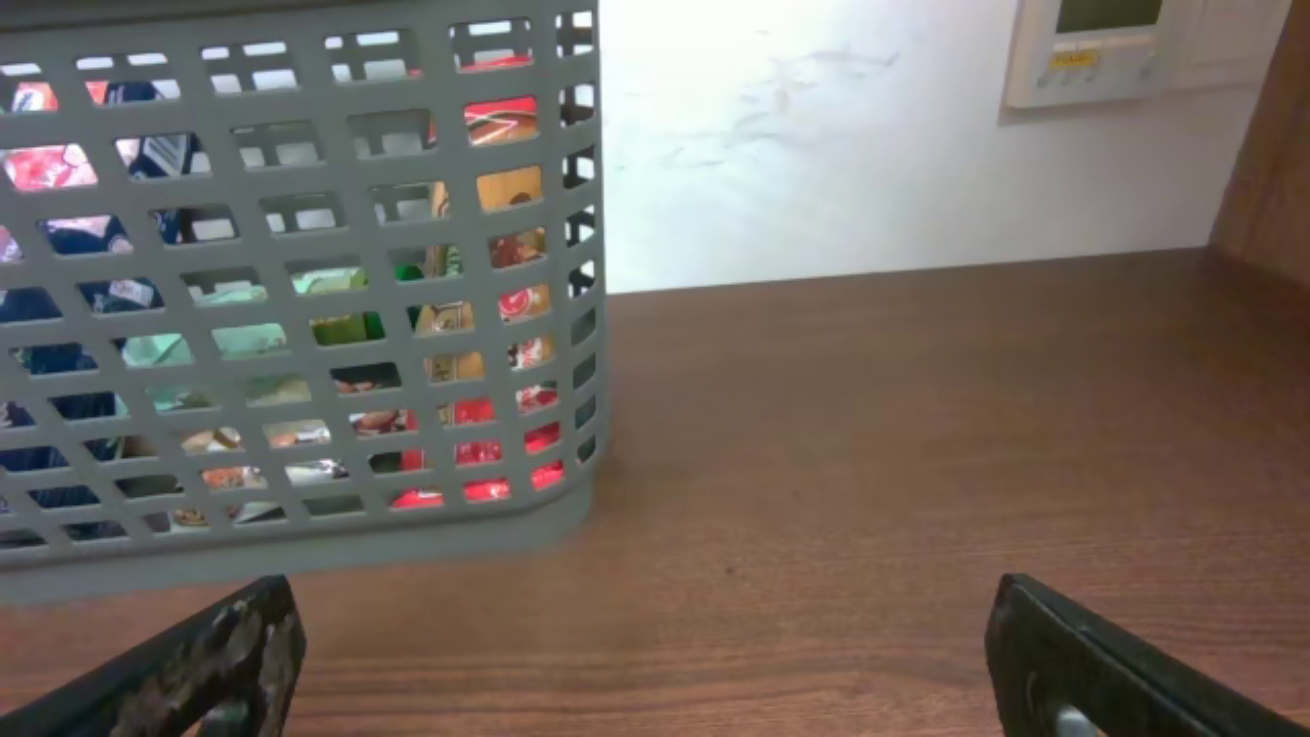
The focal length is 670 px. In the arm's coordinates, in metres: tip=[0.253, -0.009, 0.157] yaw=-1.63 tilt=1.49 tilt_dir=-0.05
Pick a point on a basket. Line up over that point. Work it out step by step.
Basket: pixel (316, 183)
Going straight down, the gripper lands: below the image
Offset right in the image ~ -0.110 m
Offset up in the image ~ 0.157 m
Image right, in the arm's axes = (cos(yaw), sin(yaw)) = (cos(-1.63), sin(-1.63)) = (-0.059, -0.998)
Image up, in the arm's axes = (-sin(yaw), cos(yaw)) = (0.998, -0.059)
Move = offset right * image right + offset up * image up = -0.110 * (-0.059, -0.998) + 0.157 * (0.998, -0.059) = (0.163, 0.101) m
Goal = tip + move = (0.253, -0.009) + (0.163, 0.101) = (0.416, 0.092) m
Distance to move = sqrt(0.163**2 + 0.101**2) = 0.192 m
Lined up before moving (within 0.02 m)? 0.192 >= 0.02, so no
